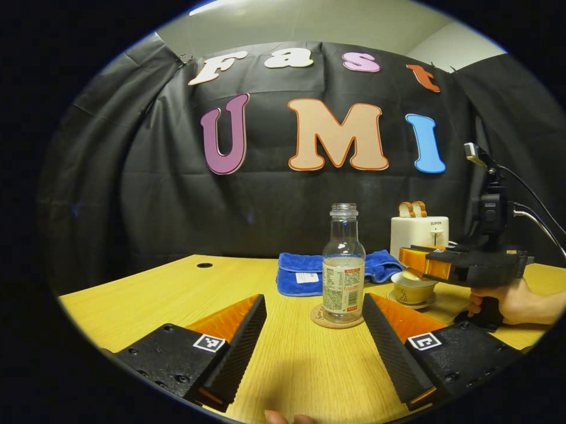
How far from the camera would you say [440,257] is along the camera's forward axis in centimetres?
16.2

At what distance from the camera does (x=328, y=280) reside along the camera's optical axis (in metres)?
0.226

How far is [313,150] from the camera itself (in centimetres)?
56.5

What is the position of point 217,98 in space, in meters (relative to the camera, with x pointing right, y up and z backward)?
(-0.293, 0.524, -0.612)

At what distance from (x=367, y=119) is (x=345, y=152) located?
181 millimetres

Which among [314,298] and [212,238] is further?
[212,238]

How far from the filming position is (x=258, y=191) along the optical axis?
61.5cm

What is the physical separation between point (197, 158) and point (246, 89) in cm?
35.6

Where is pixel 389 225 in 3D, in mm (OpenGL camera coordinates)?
(356, -50, -560)

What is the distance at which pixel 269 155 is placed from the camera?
1.963 ft

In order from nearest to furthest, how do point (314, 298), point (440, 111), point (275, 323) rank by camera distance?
point (275, 323), point (314, 298), point (440, 111)

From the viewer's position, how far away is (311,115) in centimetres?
55.2

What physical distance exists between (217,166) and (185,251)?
37.7cm

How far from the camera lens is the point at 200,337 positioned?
0.071 m

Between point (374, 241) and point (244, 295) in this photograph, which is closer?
point (244, 295)

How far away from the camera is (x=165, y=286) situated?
1.079 feet

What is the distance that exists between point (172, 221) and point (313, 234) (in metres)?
0.532

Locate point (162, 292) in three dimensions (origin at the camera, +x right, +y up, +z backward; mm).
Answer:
(-257, -179, -296)

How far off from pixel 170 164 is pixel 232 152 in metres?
0.275

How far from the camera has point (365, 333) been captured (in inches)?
6.94

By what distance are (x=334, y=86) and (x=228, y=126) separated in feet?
1.424

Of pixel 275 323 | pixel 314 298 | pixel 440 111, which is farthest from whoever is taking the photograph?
pixel 440 111

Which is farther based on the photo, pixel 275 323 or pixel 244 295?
pixel 244 295
